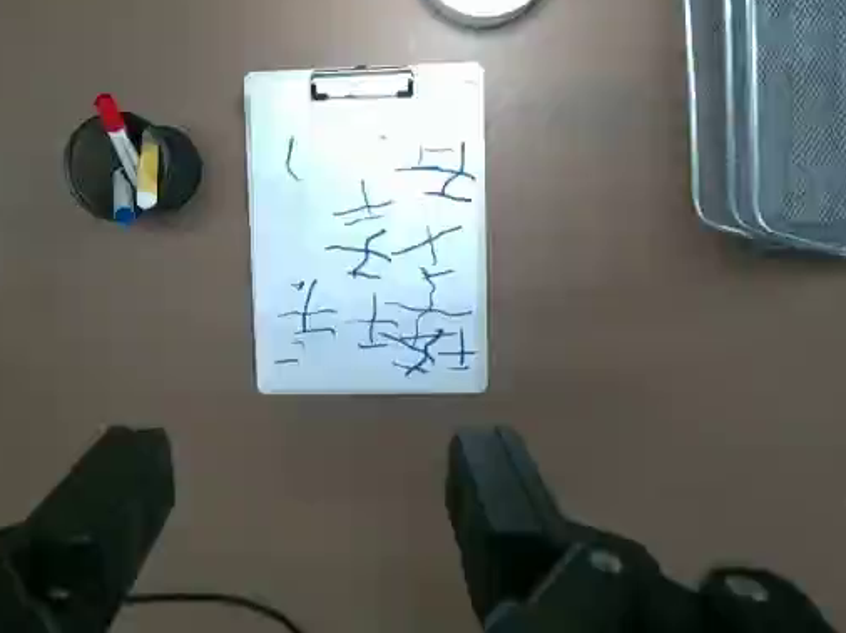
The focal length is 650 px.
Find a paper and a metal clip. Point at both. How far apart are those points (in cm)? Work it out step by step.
Paper: at (370, 234), depth: about 60.9 cm
Metal clip: at (363, 82), depth: about 59.6 cm
Gap across the image: about 14.0 cm
Depth gap = 60.9 - 59.6 = 1.3 cm
Distance = sqrt(gap across the image^2 + depth gap^2) = sqrt(14.0^2 + 1.3^2) = 14.1 cm
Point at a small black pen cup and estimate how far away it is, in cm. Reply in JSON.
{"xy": [131, 167], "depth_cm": 53.3}
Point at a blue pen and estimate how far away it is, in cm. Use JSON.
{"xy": [124, 204], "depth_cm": 50.6}
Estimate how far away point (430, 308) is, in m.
0.610
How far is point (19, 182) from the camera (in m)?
0.636
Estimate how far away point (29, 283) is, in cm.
64.4
